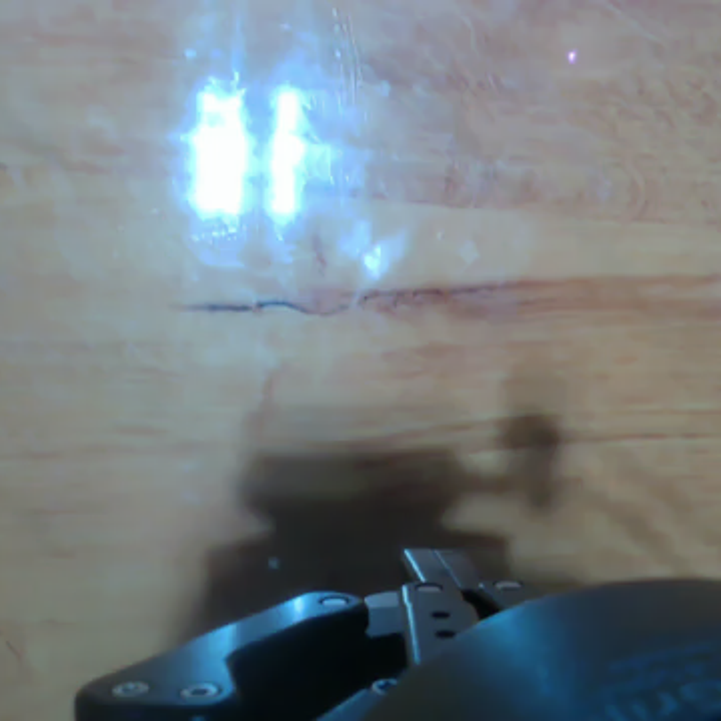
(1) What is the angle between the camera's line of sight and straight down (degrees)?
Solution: 6
